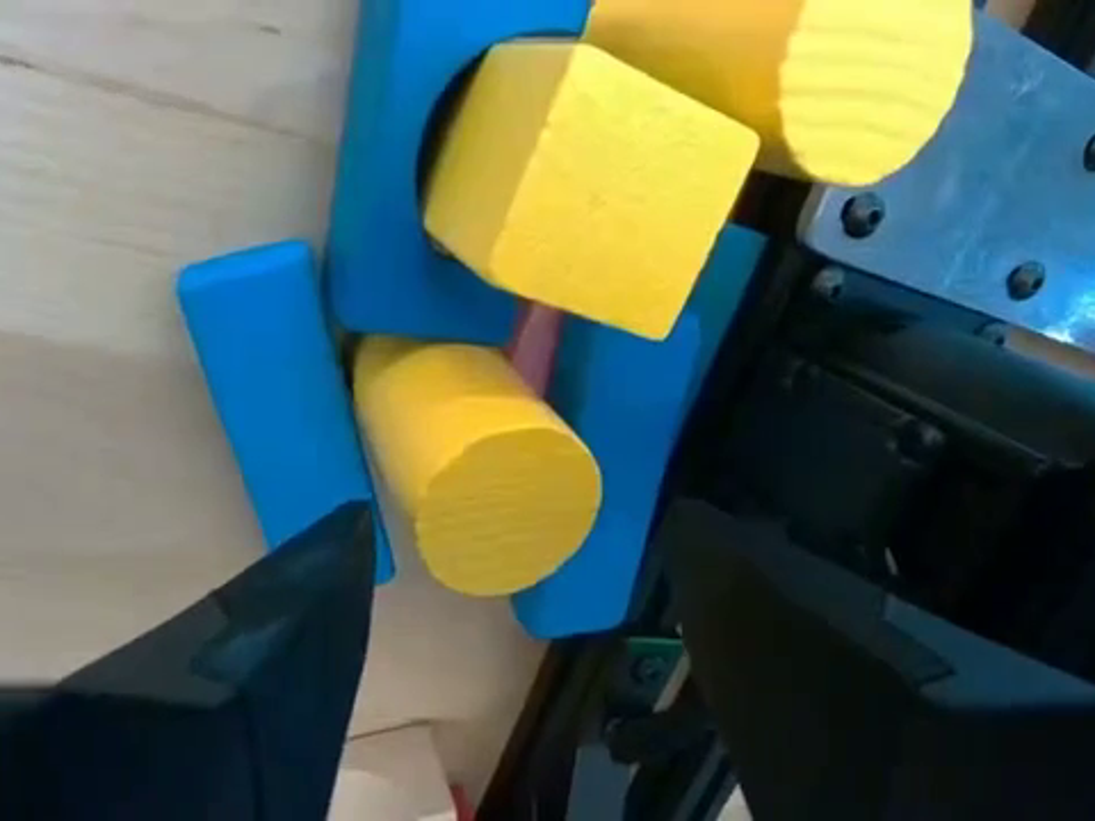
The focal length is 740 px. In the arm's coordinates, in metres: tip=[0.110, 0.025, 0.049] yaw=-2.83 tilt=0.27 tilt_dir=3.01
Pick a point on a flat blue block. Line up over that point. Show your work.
Flat blue block: at (270, 388)
Where the gripper would land: (511, 495)
Offset right in the image ≈ -0.036 m
Offset up in the image ≈ 0.003 m
Image right, in the arm's axes = (cos(yaw), sin(yaw)) = (cos(-2.83), sin(-2.83)) = (-0.952, -0.307)
Image up, in the arm's axes = (-sin(yaw), cos(yaw)) = (0.307, -0.952)
Move = offset right × image right + offset up × image up = -0.036 × (-0.952, -0.307) + 0.003 × (0.307, -0.952) = (0.035, 0.008) m
New position = tip + move = (0.110, 0.025) + (0.035, 0.008) = (0.145, 0.033) m
Length of the move = √(0.035² + 0.008²) = 0.036 m
Already lined up (within 0.02 m)? 0.036 ≥ 0.02, so no
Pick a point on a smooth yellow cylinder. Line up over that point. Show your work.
Smooth yellow cylinder: at (475, 466)
Where the gripper would land: (511, 495)
Offset right in the image ≈ -0.006 m
Offset up in the image ≈ 0.007 m
Image right, in the arm's axes = (cos(yaw), sin(yaw)) = (cos(-2.83), sin(-2.83)) = (-0.952, -0.307)
Image up, in the arm's axes = (-sin(yaw), cos(yaw)) = (0.307, -0.952)
Move = offset right × image right + offset up × image up = -0.006 × (-0.952, -0.307) + 0.007 × (0.307, -0.952) = (0.008, -0.005) m
New position = tip + move = (0.110, 0.025) + (0.008, -0.005) = (0.118, 0.020) m
Length of the move = √(0.008² + (-0.005)²) = 0.009 m
Already lined up (within 0.02 m)? 0.009 < 0.02, so yes
